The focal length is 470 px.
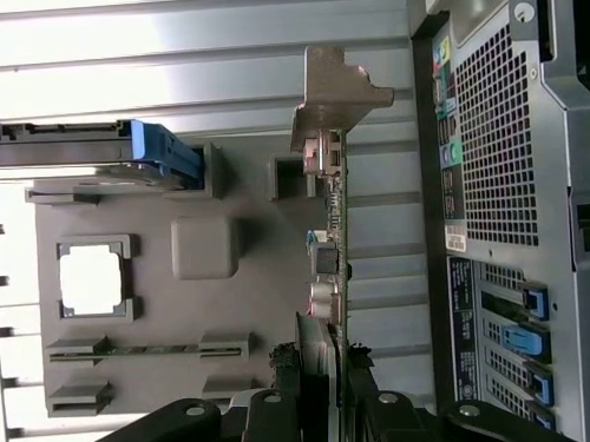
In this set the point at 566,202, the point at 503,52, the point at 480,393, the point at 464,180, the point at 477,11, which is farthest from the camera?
the point at 480,393

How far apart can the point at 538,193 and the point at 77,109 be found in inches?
12.72

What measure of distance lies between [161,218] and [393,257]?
0.180 m

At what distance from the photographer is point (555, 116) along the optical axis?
0.195 m

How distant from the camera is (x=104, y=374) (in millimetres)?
349

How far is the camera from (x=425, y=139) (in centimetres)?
33.9

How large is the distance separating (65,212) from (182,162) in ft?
0.470

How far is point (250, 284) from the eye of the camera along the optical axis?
352mm

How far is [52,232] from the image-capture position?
1.136 ft

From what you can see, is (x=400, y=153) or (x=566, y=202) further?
(x=400, y=153)

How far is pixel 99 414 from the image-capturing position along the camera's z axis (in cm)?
35.2

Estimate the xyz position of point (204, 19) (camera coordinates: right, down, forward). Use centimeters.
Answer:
(-6.9, -15.4, 35.6)

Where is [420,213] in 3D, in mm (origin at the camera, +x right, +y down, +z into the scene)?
(97, -5, 357)

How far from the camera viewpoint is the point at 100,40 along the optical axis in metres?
0.356

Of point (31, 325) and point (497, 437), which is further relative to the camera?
point (31, 325)

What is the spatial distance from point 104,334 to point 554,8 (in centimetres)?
34.5

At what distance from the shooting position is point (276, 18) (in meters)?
0.355

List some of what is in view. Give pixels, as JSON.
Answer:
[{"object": "gpu", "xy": [333, 242]}]
